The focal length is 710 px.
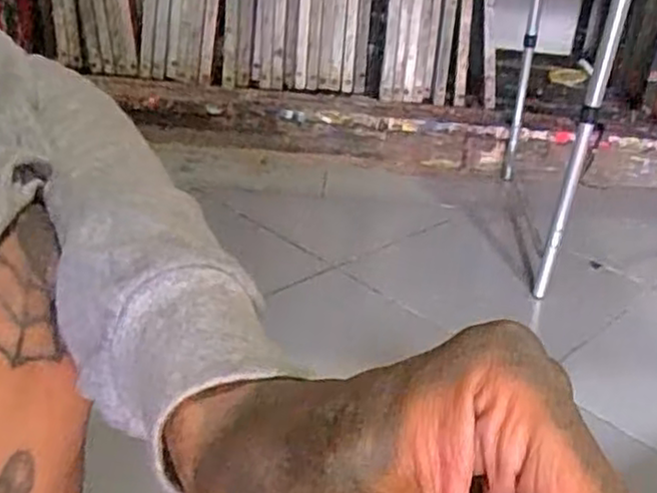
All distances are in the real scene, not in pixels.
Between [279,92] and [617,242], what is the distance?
2.538 feet

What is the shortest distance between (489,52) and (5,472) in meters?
1.37

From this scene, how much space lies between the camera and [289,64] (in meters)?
1.60

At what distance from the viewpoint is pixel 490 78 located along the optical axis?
5.044 ft

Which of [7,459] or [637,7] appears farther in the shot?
[637,7]

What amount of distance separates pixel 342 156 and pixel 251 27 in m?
0.33

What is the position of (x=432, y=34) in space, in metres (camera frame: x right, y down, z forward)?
(0.230, -0.465, 1.554)

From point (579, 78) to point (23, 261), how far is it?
6.064ft

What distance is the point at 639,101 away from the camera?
5.188ft

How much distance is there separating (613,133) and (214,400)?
1548 mm

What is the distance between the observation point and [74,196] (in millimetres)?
292

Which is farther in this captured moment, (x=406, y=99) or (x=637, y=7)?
(x=637, y=7)

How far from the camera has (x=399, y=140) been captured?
5.072 ft

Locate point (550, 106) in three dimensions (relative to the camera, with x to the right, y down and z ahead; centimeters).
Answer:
(51.3, -32.3, 159.5)

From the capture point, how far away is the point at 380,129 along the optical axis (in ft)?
5.04

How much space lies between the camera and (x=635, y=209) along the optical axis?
4.673 feet

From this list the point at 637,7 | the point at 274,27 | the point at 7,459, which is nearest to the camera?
the point at 7,459

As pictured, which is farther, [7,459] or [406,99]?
[406,99]

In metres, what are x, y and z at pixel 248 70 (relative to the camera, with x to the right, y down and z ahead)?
(-0.163, -0.375, 1.566)

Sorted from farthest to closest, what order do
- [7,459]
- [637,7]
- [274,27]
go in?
[637,7]
[274,27]
[7,459]

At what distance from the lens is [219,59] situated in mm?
1541

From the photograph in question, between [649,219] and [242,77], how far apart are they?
902 millimetres

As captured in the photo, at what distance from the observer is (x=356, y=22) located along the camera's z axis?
61.93 inches
